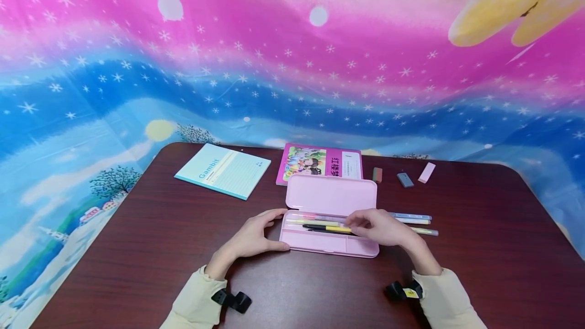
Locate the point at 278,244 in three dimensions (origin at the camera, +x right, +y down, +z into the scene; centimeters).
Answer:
(-3.6, 16.8, 41.7)

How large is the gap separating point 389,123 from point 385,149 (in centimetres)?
12.9

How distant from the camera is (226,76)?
476 millimetres

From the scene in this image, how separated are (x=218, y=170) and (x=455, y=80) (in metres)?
0.555

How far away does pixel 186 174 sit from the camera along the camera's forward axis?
56.1cm

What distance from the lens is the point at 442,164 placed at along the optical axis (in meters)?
0.636

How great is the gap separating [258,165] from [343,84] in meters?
0.309

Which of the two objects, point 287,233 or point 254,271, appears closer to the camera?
point 254,271

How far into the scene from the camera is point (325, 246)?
1.442ft

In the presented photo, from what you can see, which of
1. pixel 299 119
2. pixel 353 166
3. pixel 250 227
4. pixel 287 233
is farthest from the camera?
pixel 353 166

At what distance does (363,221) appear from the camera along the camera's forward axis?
46.1cm

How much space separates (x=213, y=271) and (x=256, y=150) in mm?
374

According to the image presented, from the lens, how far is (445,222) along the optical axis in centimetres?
48.5

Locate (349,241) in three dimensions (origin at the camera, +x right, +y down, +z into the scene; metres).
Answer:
(0.109, 0.176, 0.450)

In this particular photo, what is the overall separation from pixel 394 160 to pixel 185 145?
645 mm

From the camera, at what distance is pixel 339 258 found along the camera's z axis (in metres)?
0.438

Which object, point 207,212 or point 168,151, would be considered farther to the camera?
point 168,151

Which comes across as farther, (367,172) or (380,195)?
(367,172)

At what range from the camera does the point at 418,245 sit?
0.344m

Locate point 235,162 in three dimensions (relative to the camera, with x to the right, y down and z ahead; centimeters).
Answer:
(-16.6, -0.7, 59.1)

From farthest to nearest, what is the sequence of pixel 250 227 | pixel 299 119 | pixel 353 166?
1. pixel 353 166
2. pixel 299 119
3. pixel 250 227

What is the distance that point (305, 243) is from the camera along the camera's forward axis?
446 mm

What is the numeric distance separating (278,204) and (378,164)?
36.1 centimetres
